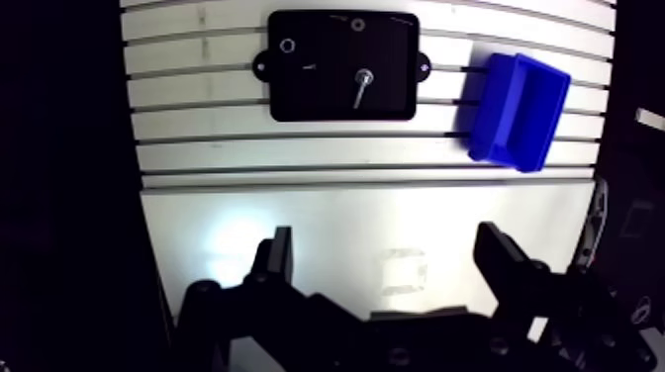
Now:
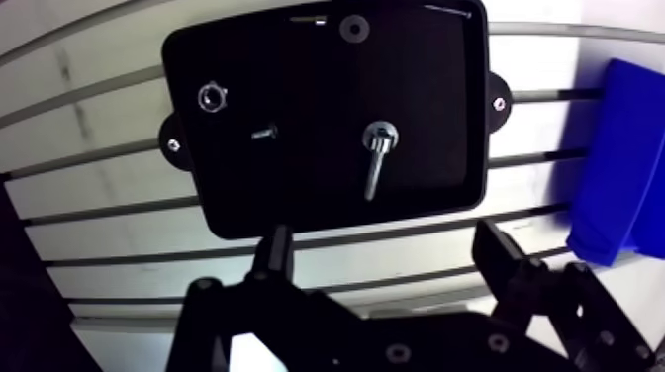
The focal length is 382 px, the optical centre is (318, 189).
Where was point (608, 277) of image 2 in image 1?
[502, 192]
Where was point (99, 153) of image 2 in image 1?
[209, 68]
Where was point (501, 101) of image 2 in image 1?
[425, 66]
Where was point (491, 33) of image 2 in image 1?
[423, 33]
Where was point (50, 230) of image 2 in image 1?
[151, 116]
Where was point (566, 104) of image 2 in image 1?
[465, 74]
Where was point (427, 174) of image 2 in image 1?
[386, 100]
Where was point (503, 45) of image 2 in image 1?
[429, 40]
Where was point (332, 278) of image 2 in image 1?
[329, 159]
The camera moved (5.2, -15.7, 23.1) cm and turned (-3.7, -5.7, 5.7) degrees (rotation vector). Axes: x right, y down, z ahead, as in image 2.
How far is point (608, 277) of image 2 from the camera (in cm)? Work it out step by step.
In image 1: (502, 192)
Lens distortion: too large to triangulate
Depth by eye ≈ 30.9 cm
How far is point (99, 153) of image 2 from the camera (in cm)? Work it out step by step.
In image 1: (209, 68)
Lens distortion: too large to triangulate
Depth by eye ≈ 26.1 cm
